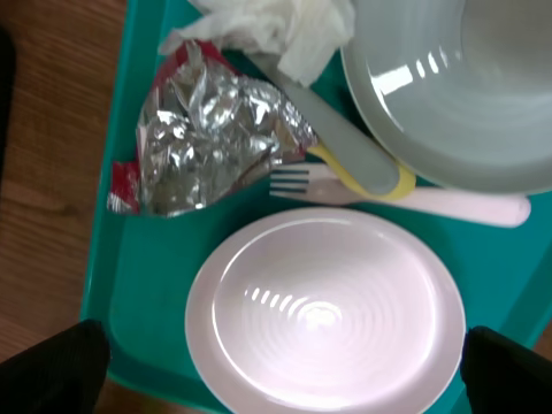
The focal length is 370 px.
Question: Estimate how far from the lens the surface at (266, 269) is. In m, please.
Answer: 0.256 m

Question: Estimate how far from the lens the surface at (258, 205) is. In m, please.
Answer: 0.247 m

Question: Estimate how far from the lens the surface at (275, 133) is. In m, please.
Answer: 0.210 m

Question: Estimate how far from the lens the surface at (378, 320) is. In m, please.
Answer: 0.259 m

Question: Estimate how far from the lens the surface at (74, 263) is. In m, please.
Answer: 0.282 m

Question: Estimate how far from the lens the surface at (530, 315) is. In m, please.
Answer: 0.240 m

